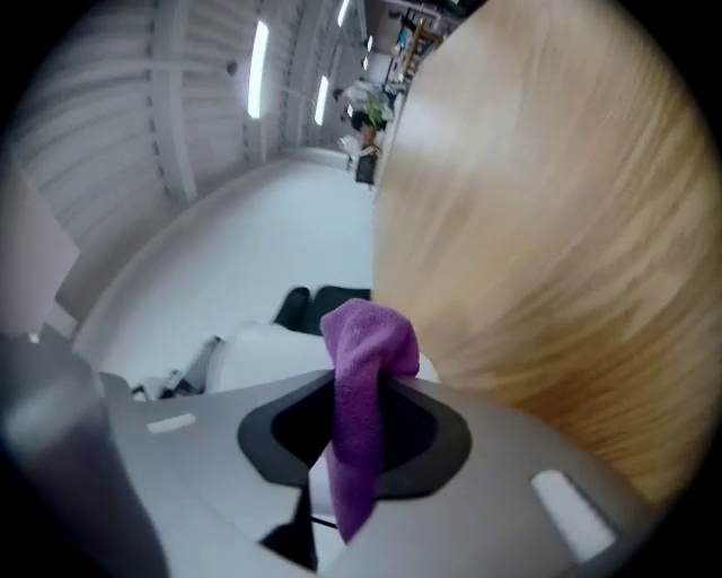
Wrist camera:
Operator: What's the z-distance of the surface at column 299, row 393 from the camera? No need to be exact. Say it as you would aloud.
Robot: Seven centimetres
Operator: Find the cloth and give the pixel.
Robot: column 362, row 384
